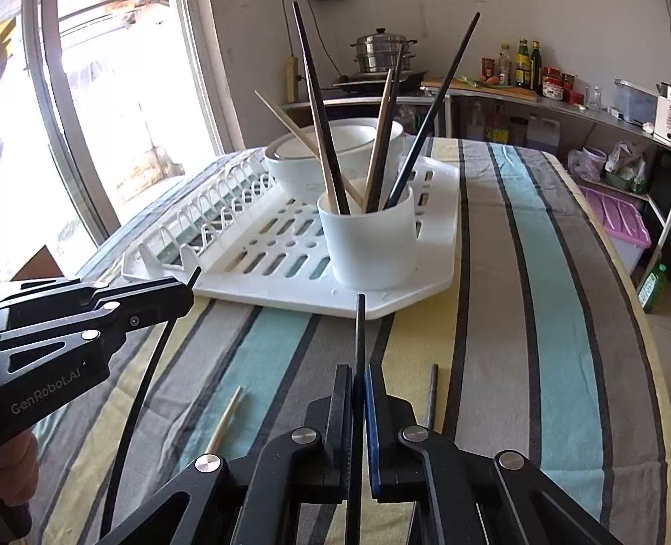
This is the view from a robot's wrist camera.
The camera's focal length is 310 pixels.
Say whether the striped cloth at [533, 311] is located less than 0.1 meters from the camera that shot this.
no
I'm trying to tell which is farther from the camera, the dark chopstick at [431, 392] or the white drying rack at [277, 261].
the white drying rack
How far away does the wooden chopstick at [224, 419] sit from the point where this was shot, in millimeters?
163 millimeters
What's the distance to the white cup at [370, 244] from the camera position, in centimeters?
19.2 centimeters
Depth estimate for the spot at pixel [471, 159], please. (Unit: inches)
16.0 inches
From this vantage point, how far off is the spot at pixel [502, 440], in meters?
0.128 meters
